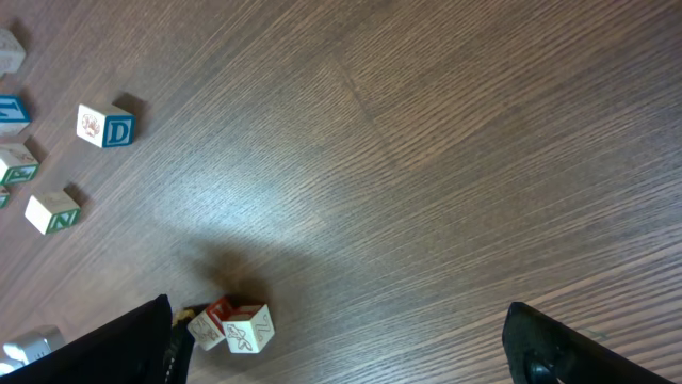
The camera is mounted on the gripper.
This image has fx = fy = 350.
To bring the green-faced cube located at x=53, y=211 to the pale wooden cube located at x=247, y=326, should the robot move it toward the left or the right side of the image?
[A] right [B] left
[A]

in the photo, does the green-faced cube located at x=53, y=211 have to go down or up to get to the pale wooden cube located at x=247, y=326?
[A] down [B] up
[A]

